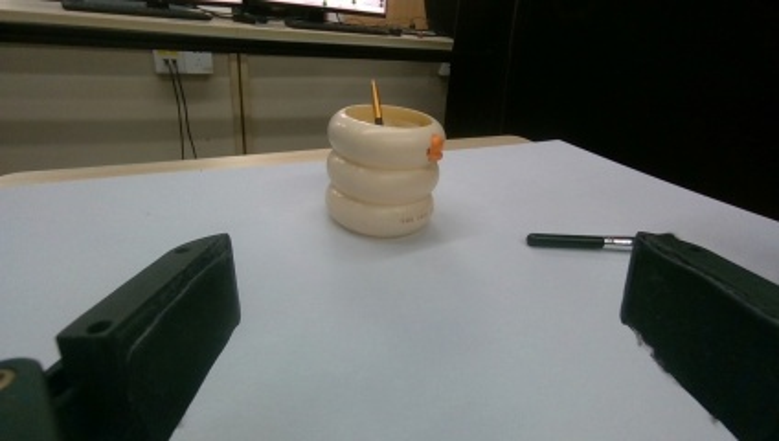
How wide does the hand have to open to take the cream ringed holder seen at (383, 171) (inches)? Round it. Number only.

4

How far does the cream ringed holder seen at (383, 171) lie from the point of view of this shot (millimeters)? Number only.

324

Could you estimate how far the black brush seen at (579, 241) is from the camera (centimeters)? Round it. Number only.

37

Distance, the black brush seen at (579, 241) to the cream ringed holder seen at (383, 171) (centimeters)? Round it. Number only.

20

